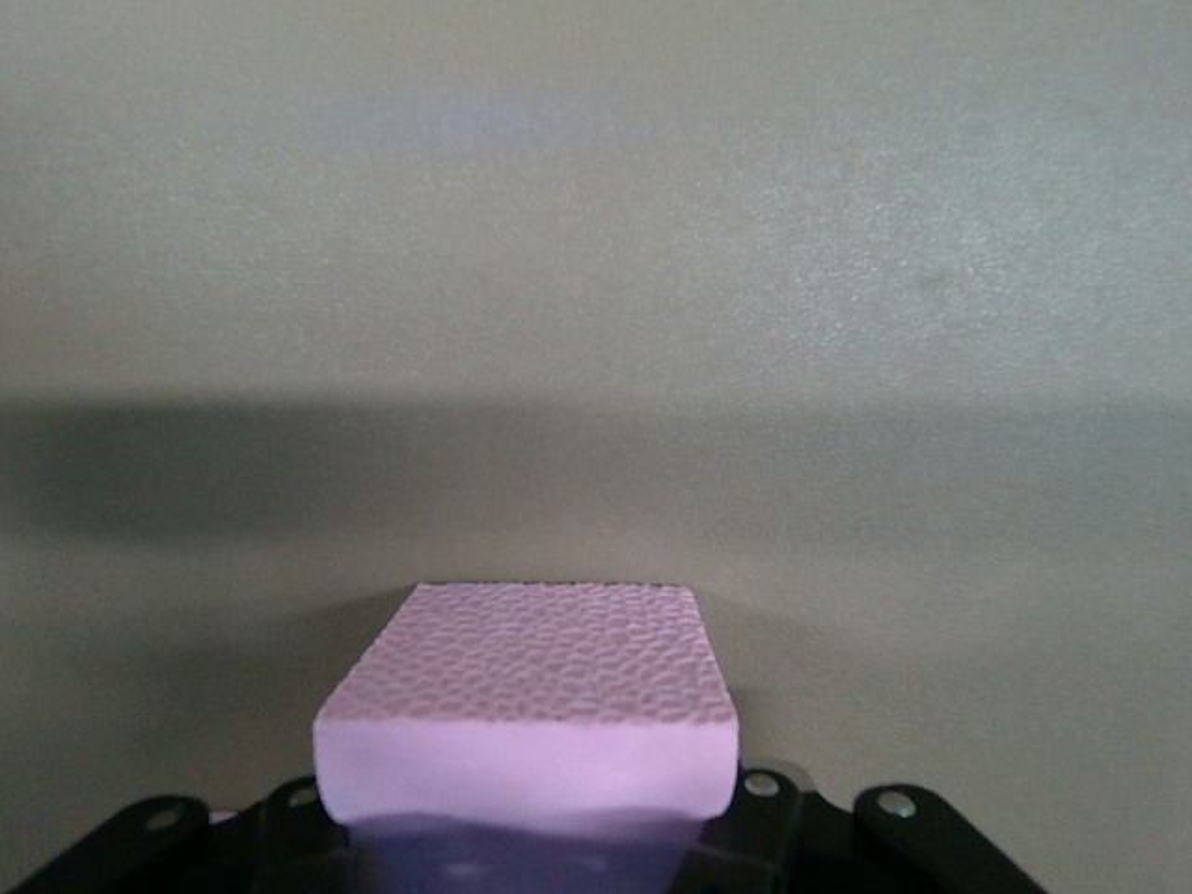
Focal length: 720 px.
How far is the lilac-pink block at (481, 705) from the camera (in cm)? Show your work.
Real span: about 5.7 cm
Edge pixels: (325, 705), (731, 705)
Span in pixels = 731 - 325 = 406 px
Depth = focal length * real span / span in pixels = 720 * 5.7 / 406 = 10.1 cm
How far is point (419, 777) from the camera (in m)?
0.098
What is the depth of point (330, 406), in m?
0.153
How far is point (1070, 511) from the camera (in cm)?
15.7
